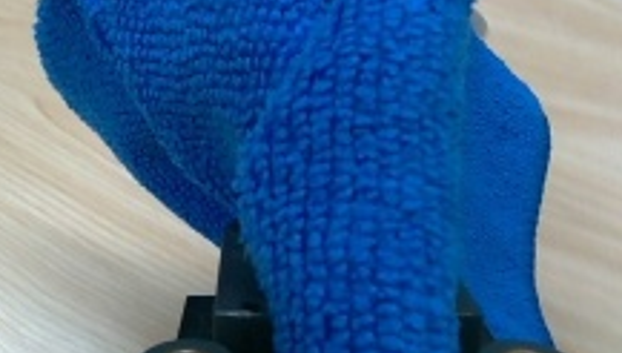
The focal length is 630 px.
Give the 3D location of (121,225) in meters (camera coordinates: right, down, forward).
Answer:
(-0.065, 0.017, 0.209)

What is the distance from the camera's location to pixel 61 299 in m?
0.186

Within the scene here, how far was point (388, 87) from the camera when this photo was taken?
74mm

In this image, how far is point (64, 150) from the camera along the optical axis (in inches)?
9.13

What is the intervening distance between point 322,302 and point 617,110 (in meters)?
0.253

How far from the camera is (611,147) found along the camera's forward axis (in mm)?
264

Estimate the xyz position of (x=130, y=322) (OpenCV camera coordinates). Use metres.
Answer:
(-0.055, 0.044, 0.183)

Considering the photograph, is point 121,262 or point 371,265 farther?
point 121,262

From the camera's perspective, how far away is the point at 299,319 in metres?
0.072

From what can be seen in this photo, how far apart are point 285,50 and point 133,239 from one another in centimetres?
14.0

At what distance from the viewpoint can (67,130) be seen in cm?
24.0

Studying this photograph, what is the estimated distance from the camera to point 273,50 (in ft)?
0.277

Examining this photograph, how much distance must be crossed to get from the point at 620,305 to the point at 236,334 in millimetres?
171

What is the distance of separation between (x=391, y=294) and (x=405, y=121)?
0.020 metres

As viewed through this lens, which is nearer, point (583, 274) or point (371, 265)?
point (371, 265)

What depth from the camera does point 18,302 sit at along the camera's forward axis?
7.24 inches

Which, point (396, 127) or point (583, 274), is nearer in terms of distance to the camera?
point (396, 127)

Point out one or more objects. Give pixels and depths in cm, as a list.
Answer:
- blue microfibre cloth (336,139): 7.3 cm
